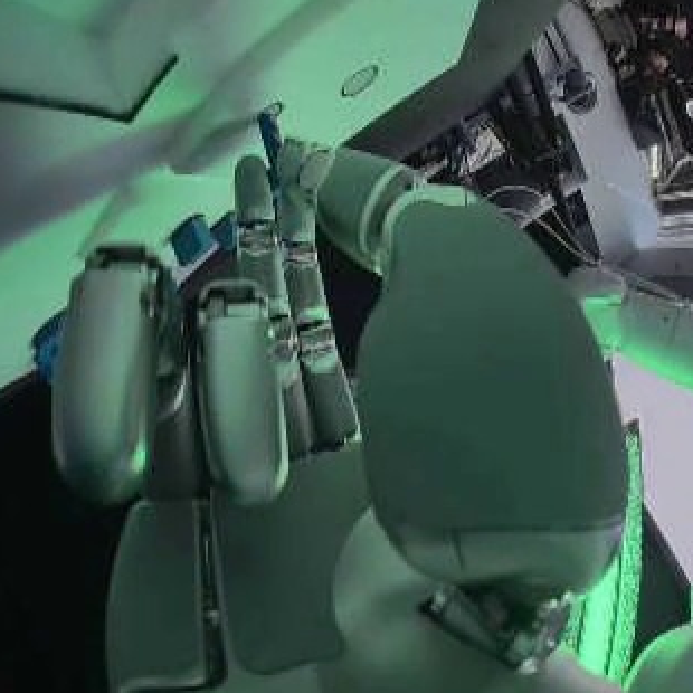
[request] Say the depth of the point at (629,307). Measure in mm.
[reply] 331 millimeters
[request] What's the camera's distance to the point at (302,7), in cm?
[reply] 6.5 centimeters
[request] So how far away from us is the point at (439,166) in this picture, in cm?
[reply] 127.1 centimeters
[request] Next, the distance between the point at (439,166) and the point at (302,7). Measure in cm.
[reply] 142.2 centimeters
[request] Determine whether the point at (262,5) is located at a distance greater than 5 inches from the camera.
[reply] no
